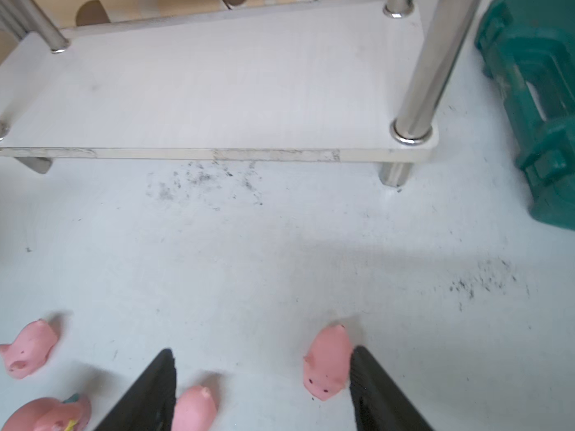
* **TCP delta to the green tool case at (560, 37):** right 29.0 cm, up 10.7 cm, forward 24.4 cm
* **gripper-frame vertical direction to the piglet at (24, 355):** down
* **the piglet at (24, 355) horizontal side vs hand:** left
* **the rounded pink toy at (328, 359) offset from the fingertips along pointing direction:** 8.6 cm
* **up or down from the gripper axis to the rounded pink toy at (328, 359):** down
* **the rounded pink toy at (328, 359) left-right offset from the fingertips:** right 5.6 cm
